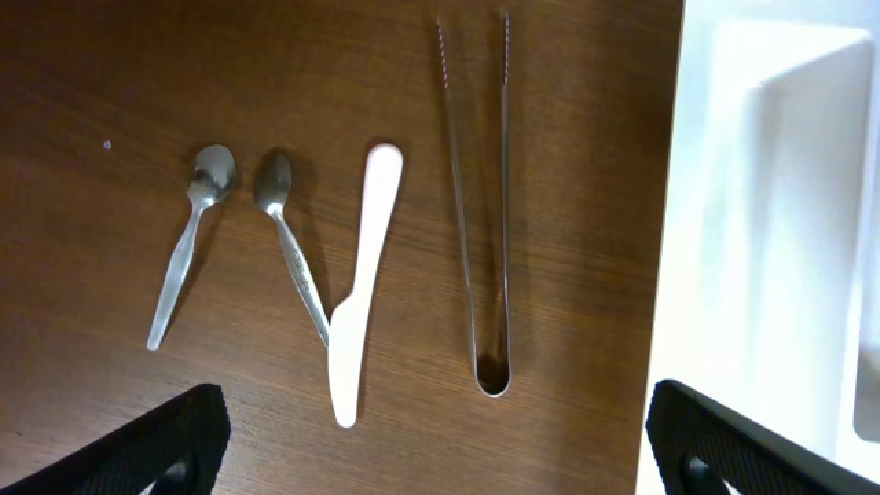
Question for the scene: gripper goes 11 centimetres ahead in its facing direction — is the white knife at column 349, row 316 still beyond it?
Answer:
yes
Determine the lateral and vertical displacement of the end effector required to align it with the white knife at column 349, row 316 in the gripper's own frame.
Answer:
The gripper should go 5.6 centimetres left and 8.7 centimetres down.
